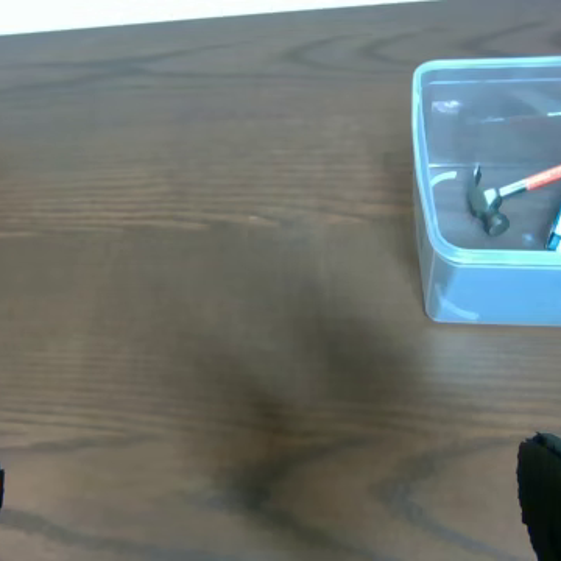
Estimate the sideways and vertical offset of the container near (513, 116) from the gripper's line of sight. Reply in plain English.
Lining up the fingers on the container means moving them 19.0 cm right and 1.4 cm up.
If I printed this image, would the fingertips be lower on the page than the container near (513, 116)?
Yes.
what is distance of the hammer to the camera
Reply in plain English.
The distance from the camera to the hammer is 41.1 cm.
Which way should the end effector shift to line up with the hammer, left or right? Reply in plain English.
Relative to the gripper, the hammer is on the right.
